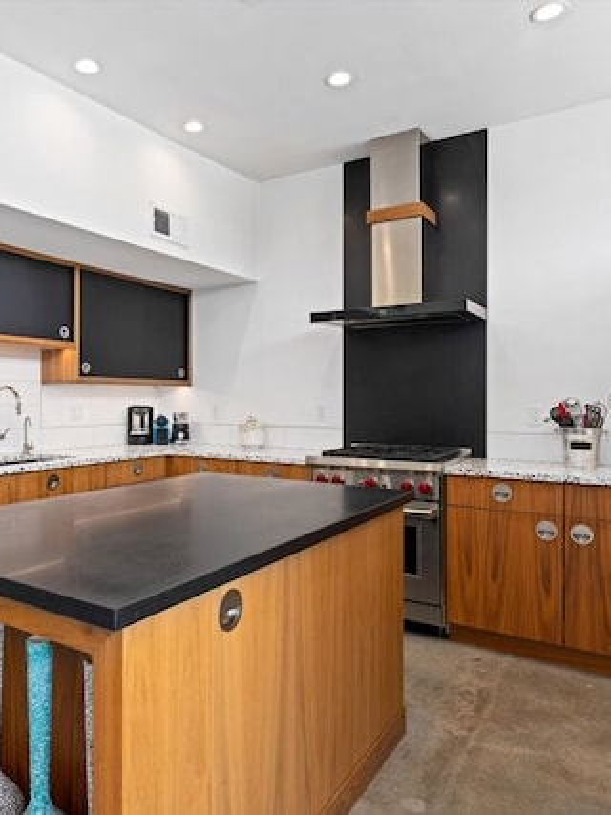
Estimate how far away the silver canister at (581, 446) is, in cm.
311.1
